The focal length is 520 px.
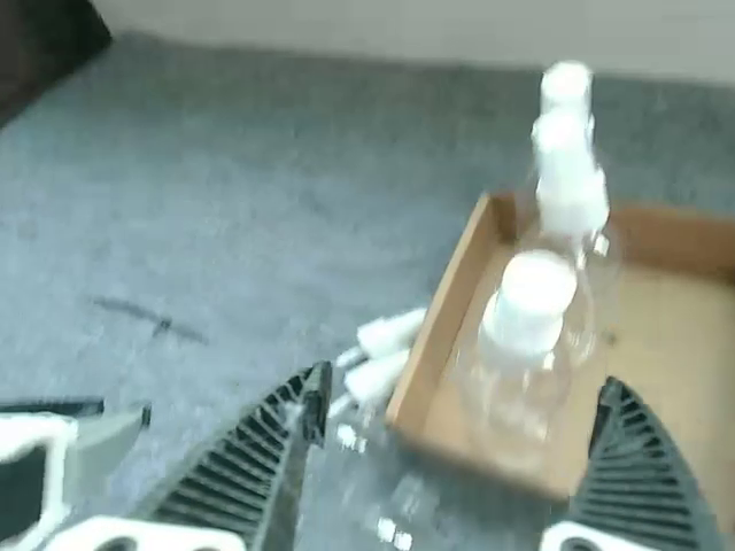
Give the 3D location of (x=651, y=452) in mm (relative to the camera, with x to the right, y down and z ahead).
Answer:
(47, 30, 90)

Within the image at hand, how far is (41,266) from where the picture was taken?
414mm

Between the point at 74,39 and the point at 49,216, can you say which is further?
the point at 74,39

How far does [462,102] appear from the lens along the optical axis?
0.413 meters

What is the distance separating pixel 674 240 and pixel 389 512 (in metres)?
0.198

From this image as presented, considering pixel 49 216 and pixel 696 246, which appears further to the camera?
pixel 49 216

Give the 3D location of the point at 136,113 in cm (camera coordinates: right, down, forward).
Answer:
(-24.5, -16.4, 52.0)

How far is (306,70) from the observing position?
19.43 inches

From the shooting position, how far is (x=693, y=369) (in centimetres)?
25.0

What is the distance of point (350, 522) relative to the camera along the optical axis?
0.248 m

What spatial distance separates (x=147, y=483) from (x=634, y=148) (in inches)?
14.19

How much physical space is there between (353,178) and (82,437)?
0.812 ft

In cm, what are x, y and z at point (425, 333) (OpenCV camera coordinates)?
(2.2, 2.7, 24.8)

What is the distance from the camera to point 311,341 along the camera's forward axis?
312 mm

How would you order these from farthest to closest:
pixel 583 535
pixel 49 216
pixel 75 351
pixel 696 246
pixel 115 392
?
pixel 49 216, pixel 75 351, pixel 115 392, pixel 696 246, pixel 583 535

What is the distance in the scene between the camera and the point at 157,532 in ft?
0.234

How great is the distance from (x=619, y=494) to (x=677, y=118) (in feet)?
1.128

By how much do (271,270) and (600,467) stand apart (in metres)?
0.290

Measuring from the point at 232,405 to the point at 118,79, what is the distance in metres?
0.445

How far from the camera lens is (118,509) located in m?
0.280

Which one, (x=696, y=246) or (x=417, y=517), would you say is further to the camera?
(x=696, y=246)

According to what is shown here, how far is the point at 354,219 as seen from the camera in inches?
14.29

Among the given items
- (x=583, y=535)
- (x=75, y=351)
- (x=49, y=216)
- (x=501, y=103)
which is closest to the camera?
(x=583, y=535)
